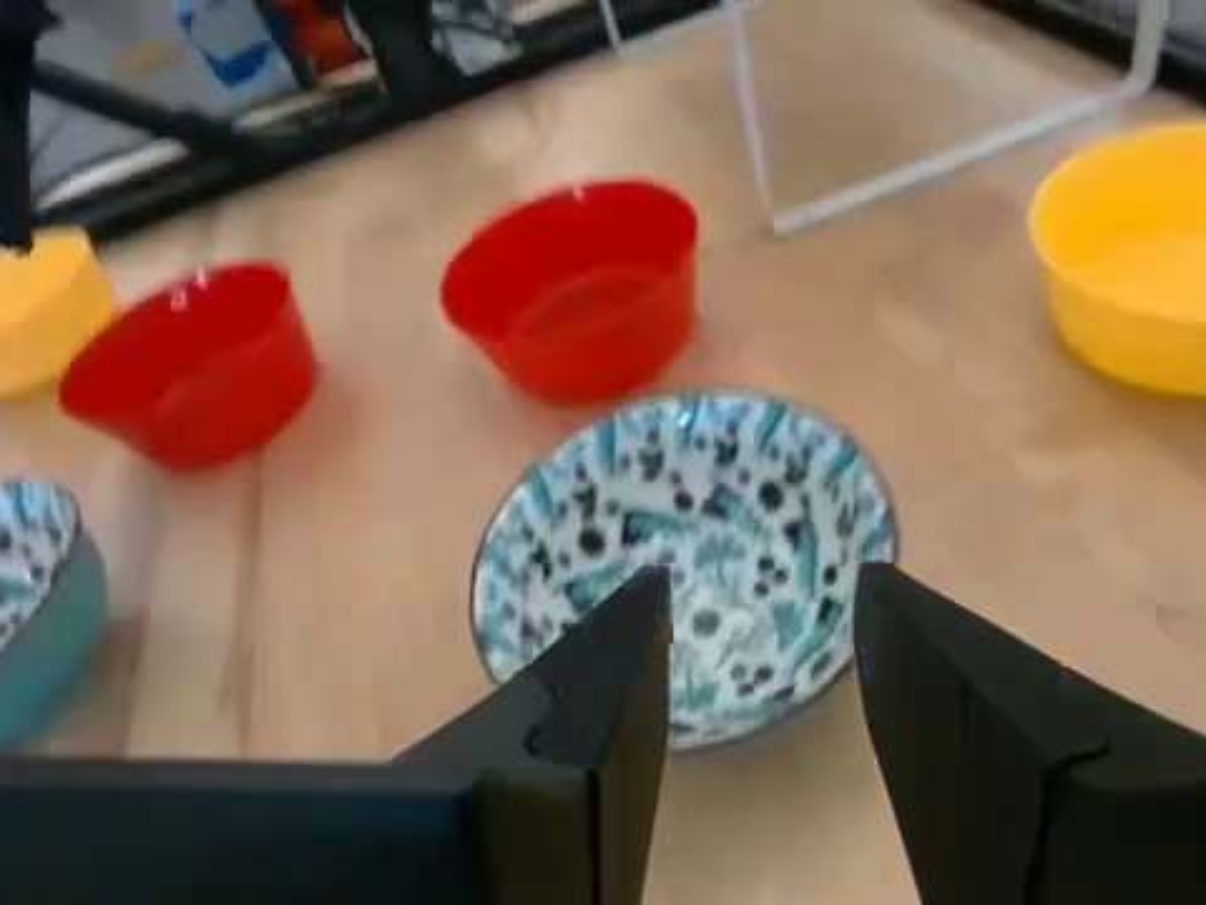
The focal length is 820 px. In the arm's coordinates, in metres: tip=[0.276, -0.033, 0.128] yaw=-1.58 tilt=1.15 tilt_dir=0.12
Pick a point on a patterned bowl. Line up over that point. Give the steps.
Patterned bowl: pixel (714, 486)
Where the gripper would land: (861, 902)
Offset right in the picture ≈ -0.028 m
Offset up in the picture ≈ 0.122 m
Picture right, in the arm's axes = (cos(yaw), sin(yaw)) = (cos(-1.58), sin(-1.58)) = (-0.009, -1.000)
Picture up, in the arm's axes = (-sin(yaw), cos(yaw)) = (1.000, -0.009)
Move = offset right × picture right + offset up × picture up = -0.028 × (-0.009, -1.000) + 0.122 × (1.000, -0.009) = (0.122, 0.027) m
Goal = tip + move = (0.276, -0.033) + (0.122, 0.027) = (0.398, -0.006) m
Distance to move = √(0.122² + 0.027²) = 0.125 m
Lined up before the move (within 0.02 m)? 0.125 ≥ 0.02, so no
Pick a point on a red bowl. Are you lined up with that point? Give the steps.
Red bowl: pixel (569, 280)
Where the gripper would land: (861, 902)
Offset right in the picture ≈ -0.104 m
Offset up in the picture ≈ 0.294 m
Picture right, in the arm's axes = (cos(yaw), sin(yaw)) = (cos(-1.58), sin(-1.58)) = (-0.009, -1.000)
Picture up, in the arm's axes = (-sin(yaw), cos(yaw)) = (1.000, -0.009)
Move = offset right × picture right + offset up × picture up = -0.104 × (-0.009, -1.000) + 0.294 × (1.000, -0.009) = (0.295, 0.101) m
Goal = tip + move = (0.276, -0.033) + (0.295, 0.101) = (0.571, 0.068) m
Distance to move = √(0.295² + 0.101²) = 0.312 m
Lined up (within 0.02 m)? 0.312 ≥ 0.02, so no
